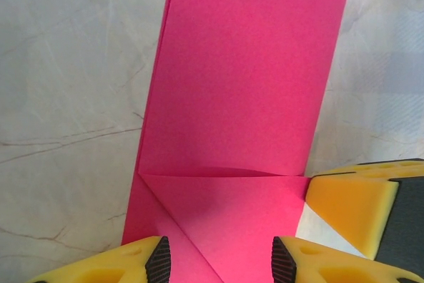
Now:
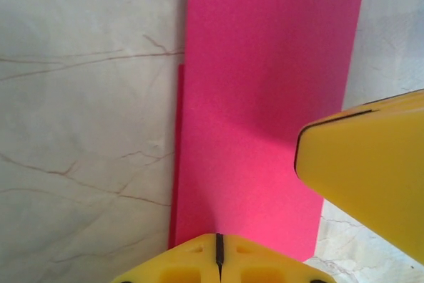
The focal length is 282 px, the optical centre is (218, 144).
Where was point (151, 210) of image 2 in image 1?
hidden
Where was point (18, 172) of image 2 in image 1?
[11, 240]
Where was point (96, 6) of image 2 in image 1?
[93, 92]
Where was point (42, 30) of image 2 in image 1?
[44, 116]
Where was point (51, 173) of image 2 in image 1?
[41, 239]
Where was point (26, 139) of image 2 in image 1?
[21, 210]
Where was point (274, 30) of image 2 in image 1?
[253, 98]
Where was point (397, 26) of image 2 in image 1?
[366, 83]
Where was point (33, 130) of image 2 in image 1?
[29, 202]
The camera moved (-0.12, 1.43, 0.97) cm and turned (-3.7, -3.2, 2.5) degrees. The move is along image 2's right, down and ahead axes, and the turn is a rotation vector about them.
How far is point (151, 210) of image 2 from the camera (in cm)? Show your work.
In image 1: hidden, so can't triangulate
Depth by eye ≈ 8.3 cm
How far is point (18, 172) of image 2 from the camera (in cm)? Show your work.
In image 1: (11, 240)
Lens distortion: small
Without the rotation = (11, 240) rotated by (3.7, 3.2, -2.5) degrees = (42, 225)
Disparity in y = 225 - 172 = 53 px
Pixels from centre = 225 - 144 = 81 px
Depth = (focal length · move down - pixels from centre · move ahead) / disparity = (282 · 1.43 - 81 · 0.97) / 53 = (403.26 - 78.57) / 53 = 324.69 / 53 = 6.1 cm
